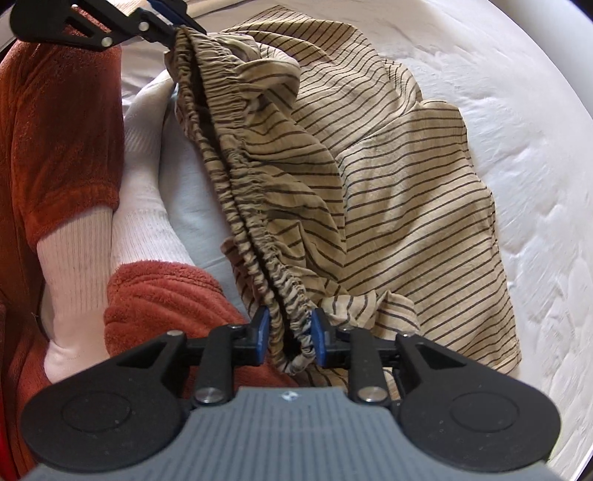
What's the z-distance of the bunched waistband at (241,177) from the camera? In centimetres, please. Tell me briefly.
14.7 centimeters, roughly.
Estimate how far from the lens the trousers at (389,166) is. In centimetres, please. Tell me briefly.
25.8 centimeters or so.
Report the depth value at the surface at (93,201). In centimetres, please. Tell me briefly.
The surface at (93,201) sits about 18.6 centimeters away.
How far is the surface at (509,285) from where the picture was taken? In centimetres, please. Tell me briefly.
26.2 centimeters or so.
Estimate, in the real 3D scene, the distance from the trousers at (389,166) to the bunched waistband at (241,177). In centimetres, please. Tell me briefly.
Around 17.3 centimeters, point to point.
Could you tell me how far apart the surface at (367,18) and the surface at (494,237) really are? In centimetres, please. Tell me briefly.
About 41.5 centimeters, straight-line.
